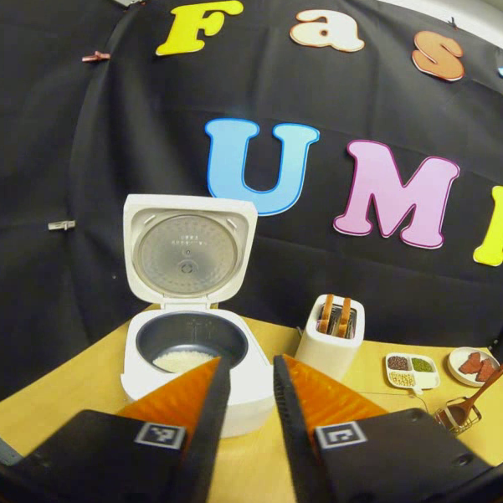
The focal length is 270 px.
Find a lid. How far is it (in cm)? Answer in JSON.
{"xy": [187, 233], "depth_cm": 47.5}
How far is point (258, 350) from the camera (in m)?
0.434
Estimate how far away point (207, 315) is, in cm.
52.4
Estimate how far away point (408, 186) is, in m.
0.614
